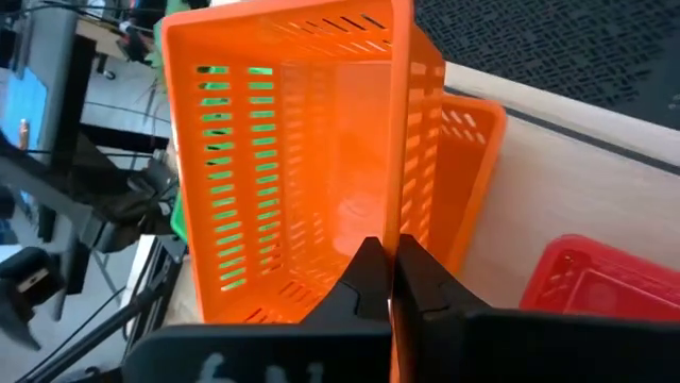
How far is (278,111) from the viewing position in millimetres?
193

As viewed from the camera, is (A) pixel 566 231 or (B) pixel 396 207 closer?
(B) pixel 396 207

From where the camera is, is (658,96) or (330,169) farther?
(658,96)

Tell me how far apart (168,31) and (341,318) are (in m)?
0.14

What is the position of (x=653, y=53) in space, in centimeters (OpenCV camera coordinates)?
(43.7, -19.4, 47.6)

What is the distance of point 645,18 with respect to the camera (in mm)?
487

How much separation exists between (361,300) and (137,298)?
2.422ft

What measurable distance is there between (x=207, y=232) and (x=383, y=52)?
0.12m

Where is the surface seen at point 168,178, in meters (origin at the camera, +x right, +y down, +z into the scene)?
(-0.336, -0.029, 0.664)

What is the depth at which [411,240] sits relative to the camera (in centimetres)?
9.8

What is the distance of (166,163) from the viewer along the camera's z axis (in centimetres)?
70.0

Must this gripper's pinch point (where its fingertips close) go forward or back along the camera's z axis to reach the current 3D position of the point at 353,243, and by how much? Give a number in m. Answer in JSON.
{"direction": "forward", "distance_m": 0.084}

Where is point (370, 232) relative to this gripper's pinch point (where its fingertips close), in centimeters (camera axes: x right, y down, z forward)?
(0.5, 0.3, 7.7)

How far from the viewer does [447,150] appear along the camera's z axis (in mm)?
213

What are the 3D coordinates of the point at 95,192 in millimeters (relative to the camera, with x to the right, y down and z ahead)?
(-405, -2, 560)

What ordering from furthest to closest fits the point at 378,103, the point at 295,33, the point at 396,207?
the point at 378,103 → the point at 295,33 → the point at 396,207

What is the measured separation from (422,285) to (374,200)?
11.1 centimetres

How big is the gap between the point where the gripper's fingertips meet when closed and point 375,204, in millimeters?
74

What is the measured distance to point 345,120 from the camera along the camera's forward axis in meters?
0.18

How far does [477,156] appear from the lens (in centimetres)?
20.0

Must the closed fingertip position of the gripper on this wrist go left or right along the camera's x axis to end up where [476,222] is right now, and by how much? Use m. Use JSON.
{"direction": "right", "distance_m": 0.069}

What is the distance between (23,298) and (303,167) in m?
0.36

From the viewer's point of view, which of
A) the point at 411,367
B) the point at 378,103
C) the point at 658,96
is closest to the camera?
the point at 411,367

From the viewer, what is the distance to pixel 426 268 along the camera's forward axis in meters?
0.08

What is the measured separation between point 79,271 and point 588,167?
1.16 metres

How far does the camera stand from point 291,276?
0.21 metres

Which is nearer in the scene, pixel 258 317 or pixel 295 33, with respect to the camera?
pixel 295 33
